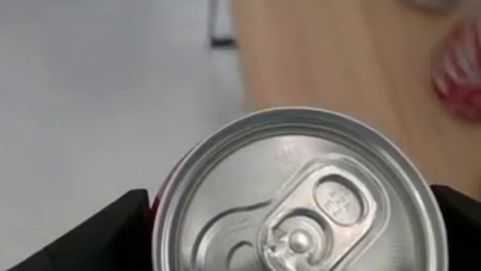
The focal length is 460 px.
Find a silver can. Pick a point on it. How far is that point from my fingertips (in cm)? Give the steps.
Where the fingertips would meet: pixel (292, 217), depth ~ 10.9 cm
Silver can: pixel (299, 247), depth ~ 8.3 cm
Ahead = object depth - fingertip depth = 8.3 - 10.9 = -2.6 cm
Right of the fingertips ~ -0.1 cm
Down from the fingertips ~ 0.1 cm
Total distance = sqrt(ahead**2 + right**2 + down**2) = sqrt((-2.6)**2 + (-0.1)**2 + 0.1**2) = 2.6 cm
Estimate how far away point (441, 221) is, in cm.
8.5
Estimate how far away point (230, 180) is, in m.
0.090
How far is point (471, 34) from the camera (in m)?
0.259
